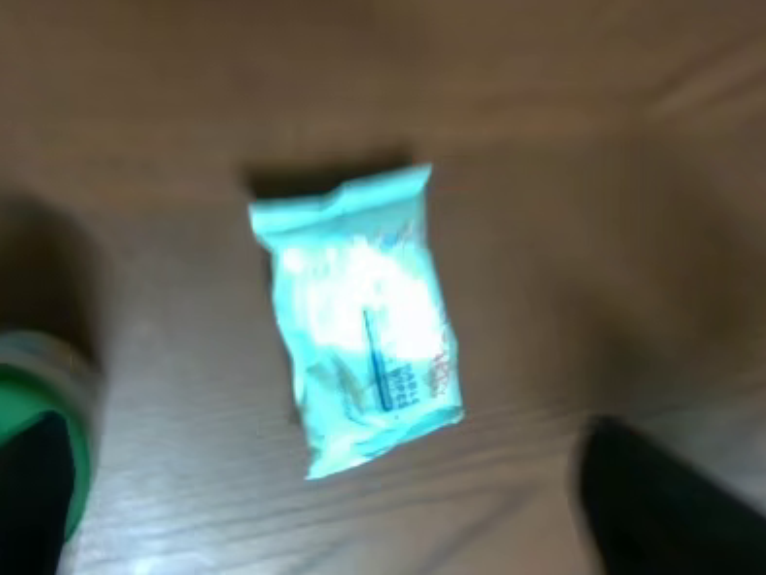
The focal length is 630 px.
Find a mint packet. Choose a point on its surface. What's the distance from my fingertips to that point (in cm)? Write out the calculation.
Where the fingertips would meet: at (316, 449), depth ≈ 9.5 cm
Mint packet: at (354, 286), depth ≈ 28.0 cm
Ahead = object depth - fingertip depth = 28.0 - 9.5 = 18.5 cm
Right of the fingertips ≈ 1.5 cm
Down from the fingertips ≈ -0.7 cm
Total distance = sqrt(ahead^2 + right^2 + down^2) = sqrt(18.5^2 + 1.5^2 + (-0.7)^2) = 18.6 cm
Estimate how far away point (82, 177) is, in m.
0.27
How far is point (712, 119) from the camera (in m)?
0.36
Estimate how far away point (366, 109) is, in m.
0.31
